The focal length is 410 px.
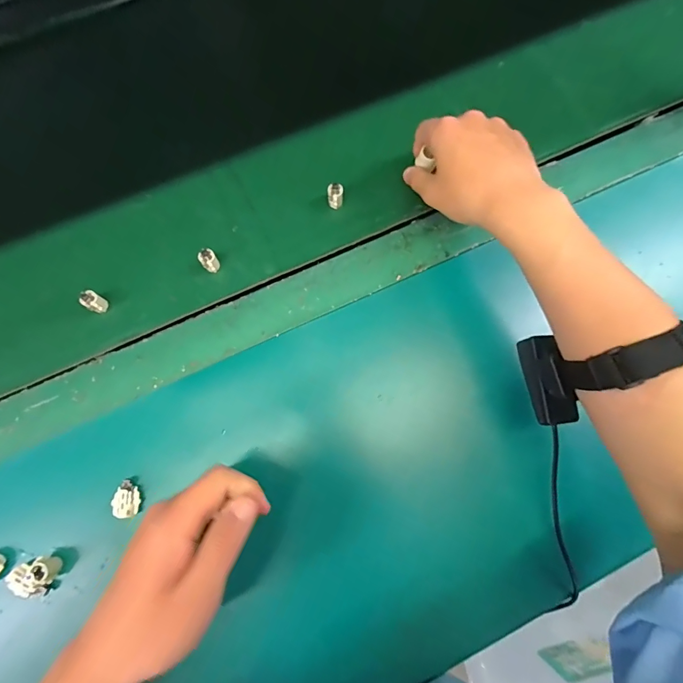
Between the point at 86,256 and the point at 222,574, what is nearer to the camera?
the point at 222,574

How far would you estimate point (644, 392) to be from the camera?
246mm

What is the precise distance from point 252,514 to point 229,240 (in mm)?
259

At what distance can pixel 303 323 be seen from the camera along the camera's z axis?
381 mm

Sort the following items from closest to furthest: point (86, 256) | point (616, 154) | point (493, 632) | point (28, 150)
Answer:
1. point (493, 632)
2. point (86, 256)
3. point (616, 154)
4. point (28, 150)

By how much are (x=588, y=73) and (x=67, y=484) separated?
2.204ft

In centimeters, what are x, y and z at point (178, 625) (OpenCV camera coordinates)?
(-9.0, 15.7, 22.7)

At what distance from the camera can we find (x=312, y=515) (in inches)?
14.33

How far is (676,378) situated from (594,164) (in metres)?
0.28

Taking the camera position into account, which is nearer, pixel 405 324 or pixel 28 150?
pixel 405 324

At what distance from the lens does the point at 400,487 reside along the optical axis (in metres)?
0.37

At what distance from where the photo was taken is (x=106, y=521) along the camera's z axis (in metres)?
0.34

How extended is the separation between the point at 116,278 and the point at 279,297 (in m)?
0.15

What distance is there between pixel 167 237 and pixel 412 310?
0.786 ft

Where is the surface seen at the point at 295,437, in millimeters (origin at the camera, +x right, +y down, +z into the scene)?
(-41, 87, 372)

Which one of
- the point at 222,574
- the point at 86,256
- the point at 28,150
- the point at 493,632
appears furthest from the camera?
the point at 28,150

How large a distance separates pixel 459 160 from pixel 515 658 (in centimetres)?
68.2

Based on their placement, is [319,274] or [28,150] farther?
[28,150]

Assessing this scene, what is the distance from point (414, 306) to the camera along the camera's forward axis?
1.284 ft

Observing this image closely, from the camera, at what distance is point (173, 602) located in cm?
22.7

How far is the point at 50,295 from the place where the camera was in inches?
15.10

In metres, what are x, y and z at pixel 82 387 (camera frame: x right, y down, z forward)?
(-0.227, 0.040, 0.360)

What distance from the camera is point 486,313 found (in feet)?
1.27
